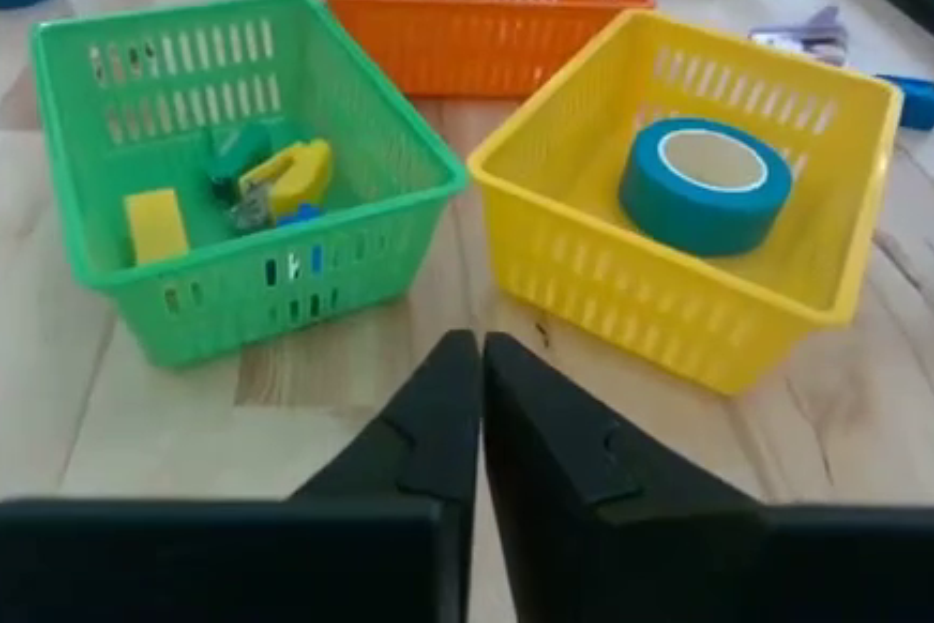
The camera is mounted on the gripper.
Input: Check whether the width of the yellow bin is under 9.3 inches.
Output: Yes
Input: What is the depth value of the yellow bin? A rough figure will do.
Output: Around 8 inches
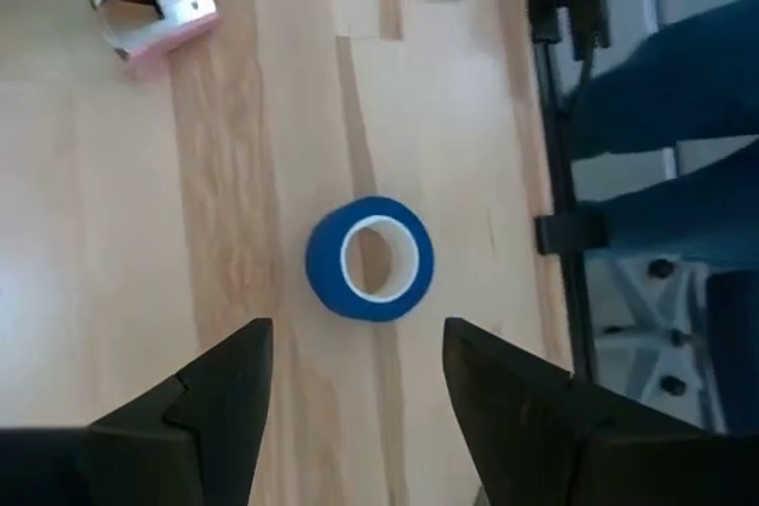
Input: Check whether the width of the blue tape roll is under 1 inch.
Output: No
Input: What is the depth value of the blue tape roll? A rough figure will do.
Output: Around 9 inches
